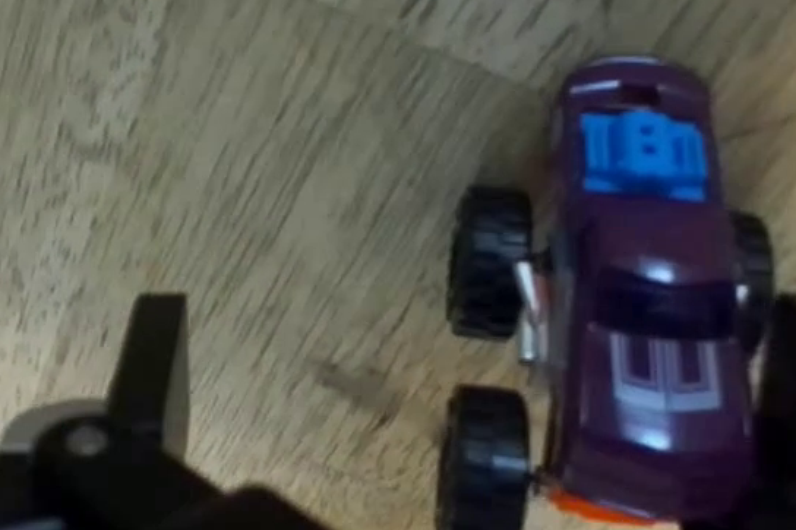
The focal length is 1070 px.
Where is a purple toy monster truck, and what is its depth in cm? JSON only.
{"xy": [632, 306], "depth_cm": 14.8}
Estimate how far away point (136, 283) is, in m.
0.225
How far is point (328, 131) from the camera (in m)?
0.195
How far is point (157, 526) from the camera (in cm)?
9.4
